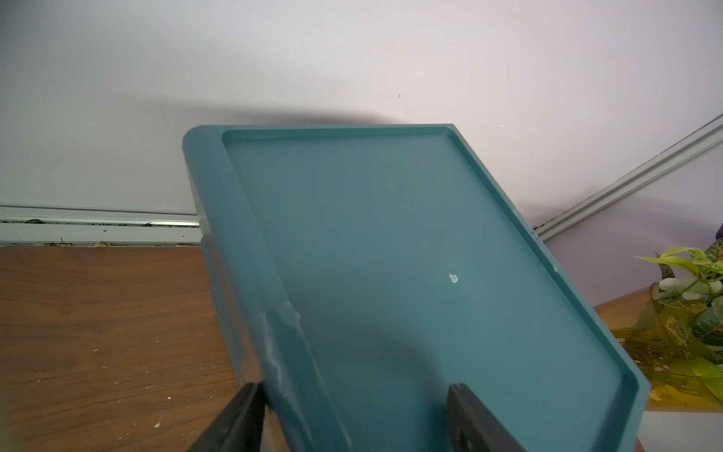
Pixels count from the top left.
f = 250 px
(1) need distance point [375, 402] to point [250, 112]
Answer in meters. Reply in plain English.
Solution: It comes to 0.238 metres.
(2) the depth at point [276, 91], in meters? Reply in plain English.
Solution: It's about 0.221 metres away.
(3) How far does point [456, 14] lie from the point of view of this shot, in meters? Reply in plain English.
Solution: Looks like 0.207 metres.
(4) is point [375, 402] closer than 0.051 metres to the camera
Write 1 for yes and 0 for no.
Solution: 0
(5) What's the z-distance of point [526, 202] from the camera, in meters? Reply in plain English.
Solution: It's about 0.512 metres away.
